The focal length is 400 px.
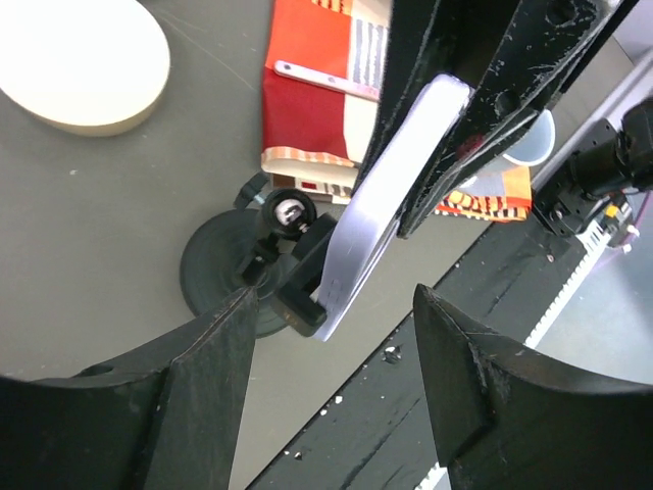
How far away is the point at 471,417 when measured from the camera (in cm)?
8.5

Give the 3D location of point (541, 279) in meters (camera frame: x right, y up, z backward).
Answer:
(0.240, -0.039, -0.454)

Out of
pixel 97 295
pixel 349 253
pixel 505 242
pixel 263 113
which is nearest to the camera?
pixel 349 253

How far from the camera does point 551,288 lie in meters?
0.456

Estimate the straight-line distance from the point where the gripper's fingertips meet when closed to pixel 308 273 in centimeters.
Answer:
2.1

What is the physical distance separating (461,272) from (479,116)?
0.998 feet

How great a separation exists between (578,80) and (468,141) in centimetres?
52.9

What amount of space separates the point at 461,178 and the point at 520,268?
0.982 ft

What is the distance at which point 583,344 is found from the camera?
45.9 centimetres

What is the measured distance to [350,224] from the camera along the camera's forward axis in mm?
109

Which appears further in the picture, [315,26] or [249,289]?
[315,26]

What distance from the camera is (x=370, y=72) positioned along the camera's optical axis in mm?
428

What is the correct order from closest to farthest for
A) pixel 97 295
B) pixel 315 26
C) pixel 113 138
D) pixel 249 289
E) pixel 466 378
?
1. pixel 466 378
2. pixel 249 289
3. pixel 97 295
4. pixel 113 138
5. pixel 315 26

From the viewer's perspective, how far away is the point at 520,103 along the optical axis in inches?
5.10

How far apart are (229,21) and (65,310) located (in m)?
0.300

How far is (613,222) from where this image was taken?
0.513 meters

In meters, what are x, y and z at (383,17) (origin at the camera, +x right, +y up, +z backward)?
(0.058, 0.258, -0.449)

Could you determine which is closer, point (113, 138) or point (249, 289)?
point (249, 289)

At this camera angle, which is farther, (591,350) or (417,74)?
(591,350)

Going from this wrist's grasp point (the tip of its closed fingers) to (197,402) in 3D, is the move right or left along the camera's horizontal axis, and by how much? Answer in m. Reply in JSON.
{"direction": "left", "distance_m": 0.031}

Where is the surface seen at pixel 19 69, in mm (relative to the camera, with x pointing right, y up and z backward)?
(-208, 117, -263)

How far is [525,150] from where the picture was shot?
37.8 cm

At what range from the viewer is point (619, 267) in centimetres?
50.3

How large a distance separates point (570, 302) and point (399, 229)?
1.246 ft

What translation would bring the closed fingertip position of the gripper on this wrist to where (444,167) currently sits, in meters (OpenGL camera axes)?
(0.043, 0.050, -0.008)

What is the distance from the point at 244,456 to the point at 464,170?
281 mm

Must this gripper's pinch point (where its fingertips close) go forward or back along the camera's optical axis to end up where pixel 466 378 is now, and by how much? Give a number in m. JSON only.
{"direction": "back", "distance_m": 0.061}
